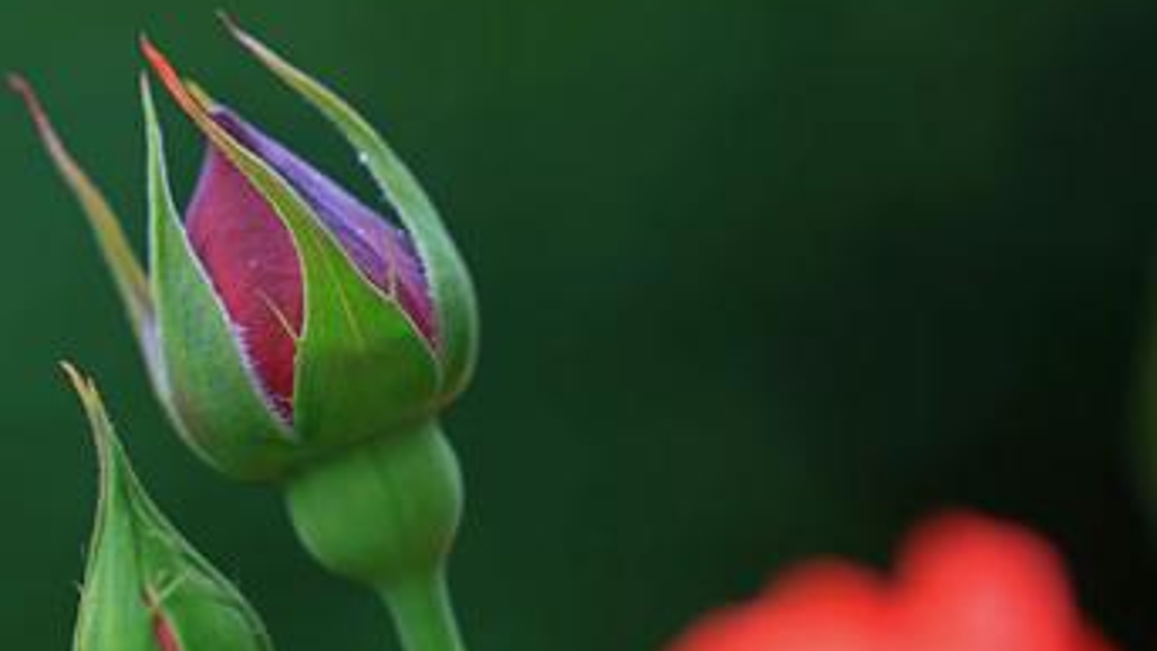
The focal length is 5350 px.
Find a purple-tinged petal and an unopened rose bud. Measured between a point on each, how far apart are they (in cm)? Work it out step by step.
Purple-tinged petal: at (274, 258), depth ≈ 31.7 cm
Unopened rose bud: at (285, 288), depth ≈ 31.6 cm
Offset across the image ≈ 0.2 cm
Depth offset = 31.7 - 31.6 = 0.1 cm
Straight-line distance = sqrt(offset across the image^2 + depth offset^2) = sqrt(0.2^2 + 0.1^2) = 0.2 cm
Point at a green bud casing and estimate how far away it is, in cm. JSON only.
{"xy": [160, 618], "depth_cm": 32.3}
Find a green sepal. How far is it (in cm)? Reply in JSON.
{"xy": [339, 315], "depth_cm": 31.5}
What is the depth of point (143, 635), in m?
0.323
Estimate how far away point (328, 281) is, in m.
0.315
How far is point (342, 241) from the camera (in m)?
0.317
